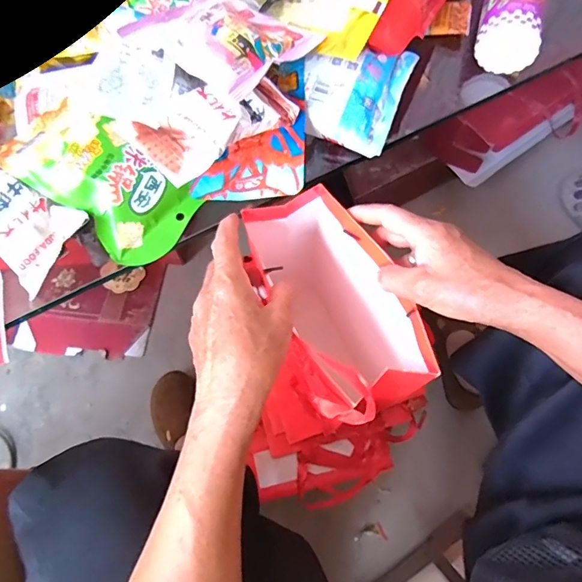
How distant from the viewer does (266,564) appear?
1.133 ft

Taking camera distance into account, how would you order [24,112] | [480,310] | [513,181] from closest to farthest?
[480,310]
[24,112]
[513,181]

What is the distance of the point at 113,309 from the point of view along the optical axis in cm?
86.5

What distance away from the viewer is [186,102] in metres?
0.357

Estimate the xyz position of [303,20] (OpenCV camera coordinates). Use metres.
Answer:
(0.011, -0.242, 0.390)

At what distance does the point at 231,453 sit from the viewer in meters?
0.261

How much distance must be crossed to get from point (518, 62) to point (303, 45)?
0.214 m

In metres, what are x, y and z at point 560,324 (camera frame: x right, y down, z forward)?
(0.177, 0.022, 0.288)

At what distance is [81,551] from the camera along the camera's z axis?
26.5 cm

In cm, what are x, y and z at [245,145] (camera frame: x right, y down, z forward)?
(-4.1, -13.1, 39.3)

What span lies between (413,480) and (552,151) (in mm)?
799

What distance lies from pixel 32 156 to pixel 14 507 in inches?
10.39

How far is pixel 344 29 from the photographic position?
1.181 feet

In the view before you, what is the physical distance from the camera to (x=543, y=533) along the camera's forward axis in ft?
1.087

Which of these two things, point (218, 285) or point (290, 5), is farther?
point (290, 5)

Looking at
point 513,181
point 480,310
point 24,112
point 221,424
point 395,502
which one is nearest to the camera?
point 221,424

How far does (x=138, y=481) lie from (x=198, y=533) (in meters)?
0.080

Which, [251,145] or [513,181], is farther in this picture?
[513,181]

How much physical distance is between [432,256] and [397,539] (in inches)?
22.53

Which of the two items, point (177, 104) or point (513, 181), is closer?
point (177, 104)

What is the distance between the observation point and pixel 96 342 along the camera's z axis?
0.843 m

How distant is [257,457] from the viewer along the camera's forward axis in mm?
560

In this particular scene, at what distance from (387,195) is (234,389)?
0.713 m
